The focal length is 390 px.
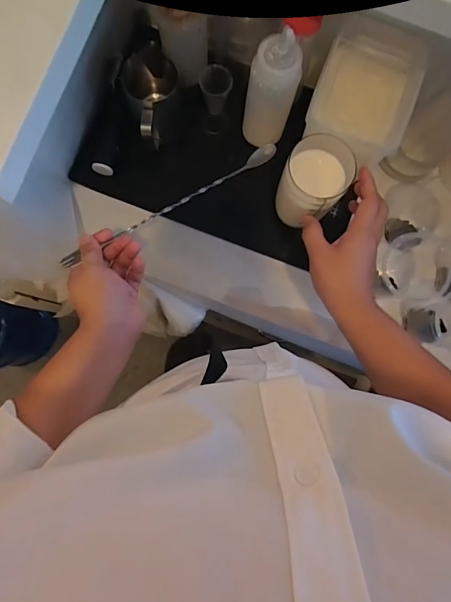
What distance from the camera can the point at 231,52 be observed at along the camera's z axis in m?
0.55

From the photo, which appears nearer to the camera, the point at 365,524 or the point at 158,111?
the point at 365,524

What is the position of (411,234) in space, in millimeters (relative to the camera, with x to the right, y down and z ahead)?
(283, -102, 598)

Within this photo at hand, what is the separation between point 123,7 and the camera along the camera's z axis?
2.039 feet

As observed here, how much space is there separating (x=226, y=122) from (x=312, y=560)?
61.7cm

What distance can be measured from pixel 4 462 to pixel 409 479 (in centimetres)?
32.1

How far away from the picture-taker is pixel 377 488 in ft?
0.61

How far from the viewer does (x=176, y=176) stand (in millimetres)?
644

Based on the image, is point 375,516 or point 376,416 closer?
point 375,516

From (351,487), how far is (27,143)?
388mm

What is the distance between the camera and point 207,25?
0.54m

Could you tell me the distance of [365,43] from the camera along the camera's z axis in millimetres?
520

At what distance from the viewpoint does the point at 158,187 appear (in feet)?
2.09

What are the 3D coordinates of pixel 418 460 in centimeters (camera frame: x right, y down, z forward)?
(9.5, 7.8, 19.3)

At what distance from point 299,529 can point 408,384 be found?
0.28 m

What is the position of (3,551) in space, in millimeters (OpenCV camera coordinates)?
(-96, 109, 171)

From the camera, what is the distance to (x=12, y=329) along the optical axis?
1.06 m

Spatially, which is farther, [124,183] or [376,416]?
[124,183]

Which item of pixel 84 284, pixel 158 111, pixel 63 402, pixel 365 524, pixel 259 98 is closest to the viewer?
pixel 365 524

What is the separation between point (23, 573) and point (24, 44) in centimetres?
56.8

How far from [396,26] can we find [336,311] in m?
0.37

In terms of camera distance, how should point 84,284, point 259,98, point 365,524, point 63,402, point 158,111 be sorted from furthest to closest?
point 158,111
point 259,98
point 84,284
point 63,402
point 365,524

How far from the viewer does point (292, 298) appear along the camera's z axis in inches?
24.88
